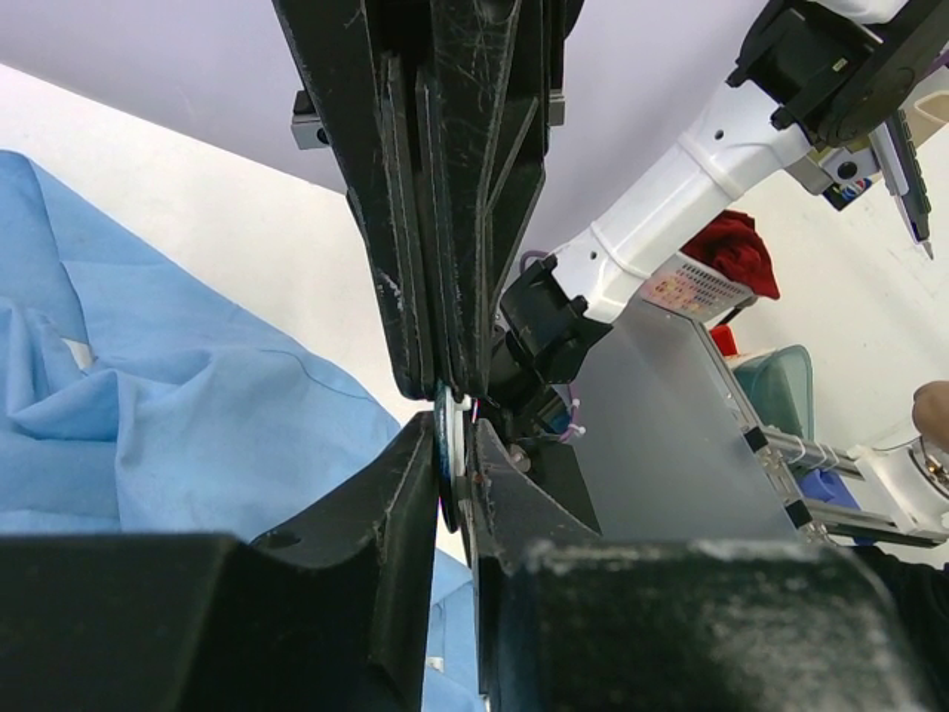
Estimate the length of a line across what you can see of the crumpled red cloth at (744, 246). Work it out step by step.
True size: about 9.5 cm
Opposite edges: (727, 278), (755, 228)
Size in the image = sqrt((755 - 727)^2 + (278 - 228)^2) = 57 px
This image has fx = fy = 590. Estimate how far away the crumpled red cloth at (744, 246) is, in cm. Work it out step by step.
Distance = focal length * true size / size in the image = 590 * 9.5 / 57 = 98.3 cm
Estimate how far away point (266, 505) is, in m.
0.301
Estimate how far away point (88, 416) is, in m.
0.287
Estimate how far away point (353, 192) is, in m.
0.120
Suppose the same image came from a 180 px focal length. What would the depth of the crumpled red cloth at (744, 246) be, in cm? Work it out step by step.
Distance = focal length * true size / size in the image = 180 * 9.5 / 57 = 30.0 cm
